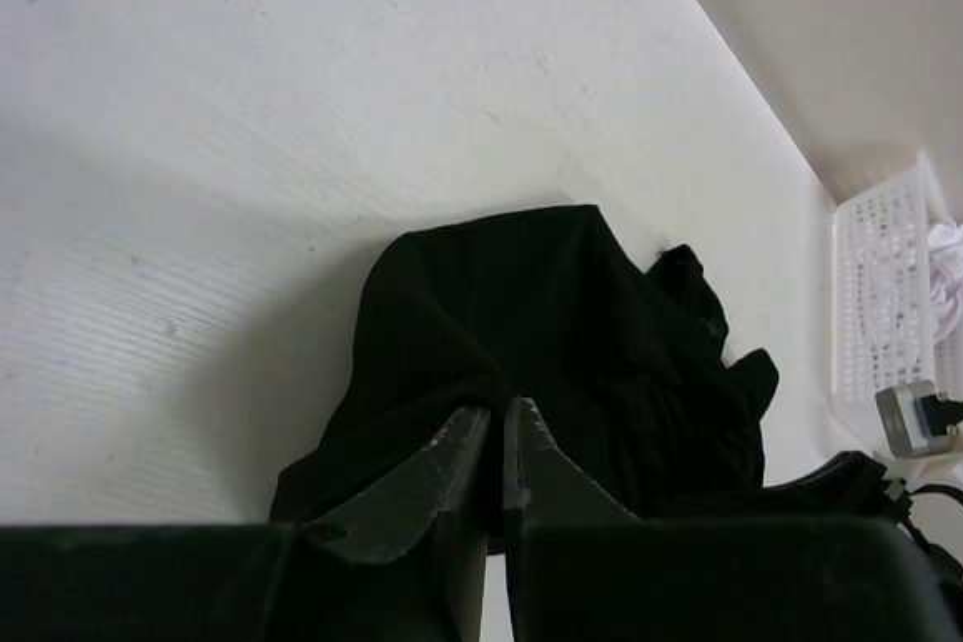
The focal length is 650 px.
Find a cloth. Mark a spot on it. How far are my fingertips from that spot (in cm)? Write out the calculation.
Where the fingertips would meet: at (497, 412), depth ~ 14.9 cm
Cloth: at (953, 240), depth ~ 81.4 cm
Forward = object depth - fingertip depth = 81.4 - 14.9 = 66.5 cm
Right of the fingertips ~ 55.8 cm
Down from the fingertips ~ -14.4 cm
Total distance = sqrt(forward**2 + right**2 + down**2) = sqrt(66.5**2 + 55.8**2 + (-14.4)**2) = 88.0 cm
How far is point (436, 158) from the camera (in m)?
0.321
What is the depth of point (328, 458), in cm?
23.6
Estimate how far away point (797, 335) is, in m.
0.655
